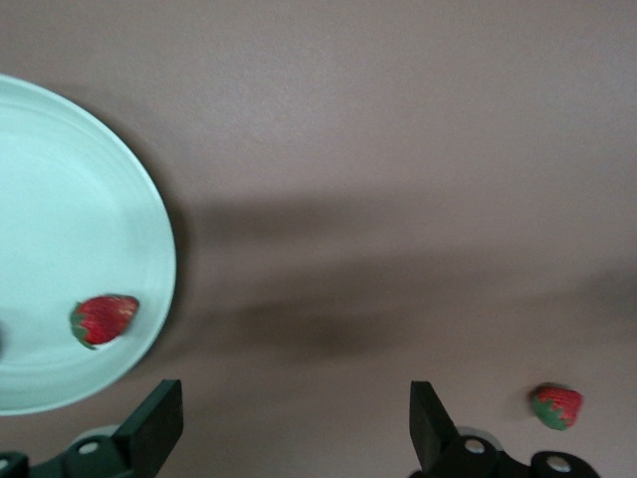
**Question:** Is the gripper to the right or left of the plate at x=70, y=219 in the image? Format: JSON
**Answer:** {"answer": "right"}

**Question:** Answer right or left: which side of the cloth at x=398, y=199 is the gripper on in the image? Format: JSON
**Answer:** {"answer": "left"}

